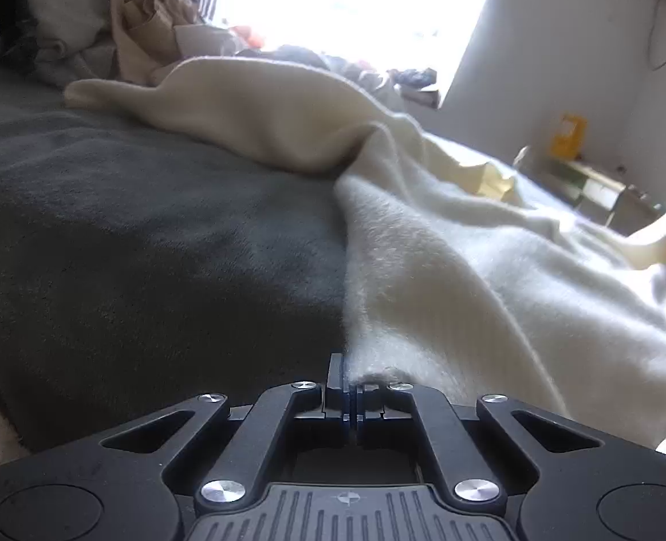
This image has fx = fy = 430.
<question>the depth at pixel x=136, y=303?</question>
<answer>The camera is 17.6 cm from pixel x=136, y=303.</answer>
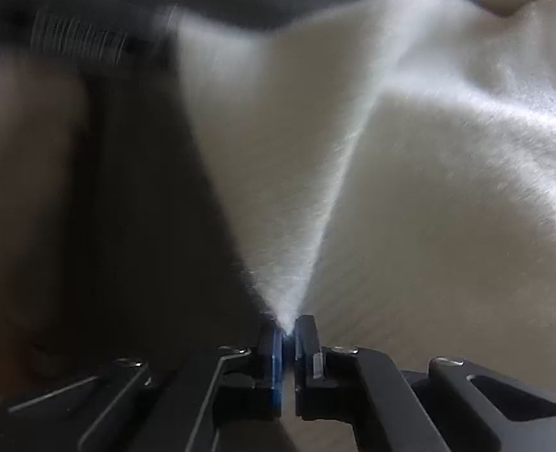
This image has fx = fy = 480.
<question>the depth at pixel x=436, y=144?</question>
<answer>The camera is 20.7 cm from pixel x=436, y=144.</answer>
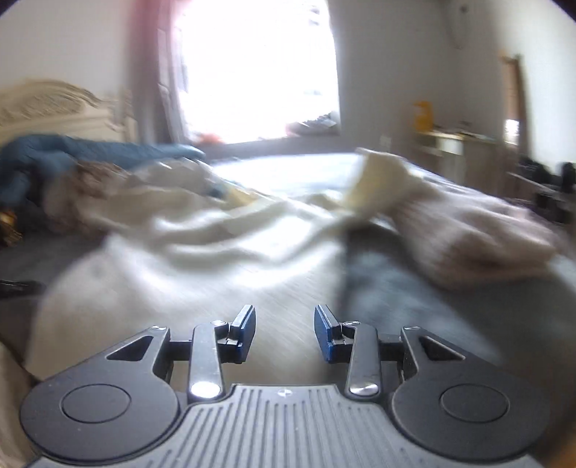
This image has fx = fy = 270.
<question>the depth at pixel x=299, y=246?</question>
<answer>The camera is 35.6 cm from pixel x=299, y=246.</answer>
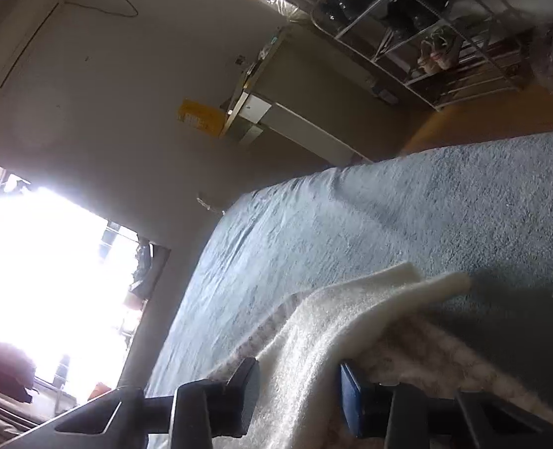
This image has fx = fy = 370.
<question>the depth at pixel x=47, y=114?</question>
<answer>The camera is 184.2 cm from pixel x=47, y=114.</answer>
